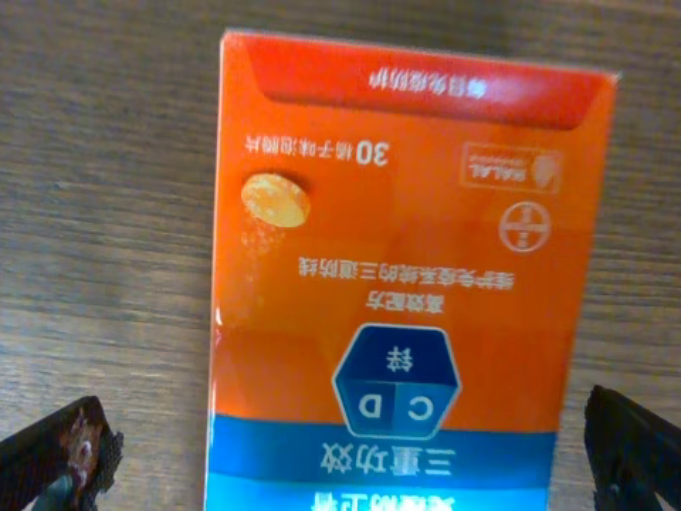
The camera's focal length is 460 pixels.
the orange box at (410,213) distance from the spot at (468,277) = 1.5 cm
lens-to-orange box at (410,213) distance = 7.8 cm
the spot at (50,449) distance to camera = 7.0 cm
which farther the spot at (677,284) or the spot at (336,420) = The spot at (677,284)
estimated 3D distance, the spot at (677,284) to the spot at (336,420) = 10.1 cm
